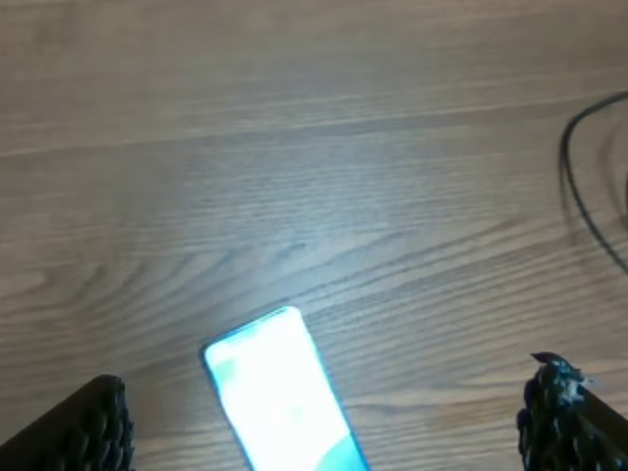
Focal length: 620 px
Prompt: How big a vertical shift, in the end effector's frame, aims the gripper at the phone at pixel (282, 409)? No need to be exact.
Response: Jog 0.26 m down.

